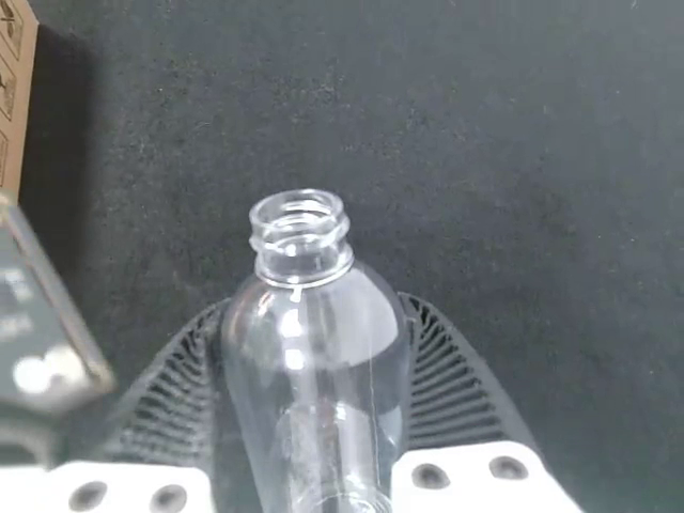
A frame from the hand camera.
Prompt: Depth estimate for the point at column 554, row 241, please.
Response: 9.7 in

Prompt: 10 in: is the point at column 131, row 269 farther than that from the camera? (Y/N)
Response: N

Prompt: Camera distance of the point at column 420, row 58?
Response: 10.6 in

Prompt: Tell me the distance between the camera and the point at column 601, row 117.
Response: 10.7 in

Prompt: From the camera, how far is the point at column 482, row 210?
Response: 9.7 in

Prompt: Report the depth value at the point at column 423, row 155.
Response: 9.9 in

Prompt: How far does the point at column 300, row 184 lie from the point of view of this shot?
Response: 9.4 in

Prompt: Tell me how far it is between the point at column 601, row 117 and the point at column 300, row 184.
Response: 6.8 in

